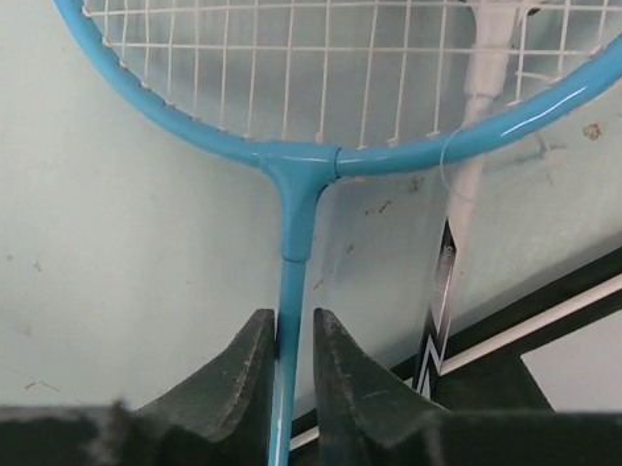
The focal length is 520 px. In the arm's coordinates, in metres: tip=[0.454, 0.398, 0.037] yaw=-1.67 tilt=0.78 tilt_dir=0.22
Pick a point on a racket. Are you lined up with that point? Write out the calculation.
Racket: pixel (311, 70)
Where the gripper would land if lowered straight down: (293, 320)
Offset right in the picture ≈ 0.002 m
Offset up in the picture ≈ 0.071 m
Picture right, in the arm's axes = (cos(yaw), sin(yaw)) = (cos(-1.67), sin(-1.67)) = (-0.099, -0.995)
Picture up, in the arm's axes = (-sin(yaw), cos(yaw)) = (0.995, -0.099)
Move = offset right * picture right + offset up * picture up = 0.002 * (-0.099, -0.995) + 0.071 * (0.995, -0.099) = (0.070, -0.009) m
New position = tip + move = (0.454, 0.398) + (0.070, -0.009) = (0.524, 0.389) m
Distance to move = sqrt(0.070^2 + (-0.009)^2) = 0.071 m
Lined up (within 0.02 m)? 0.071 >= 0.02, so no
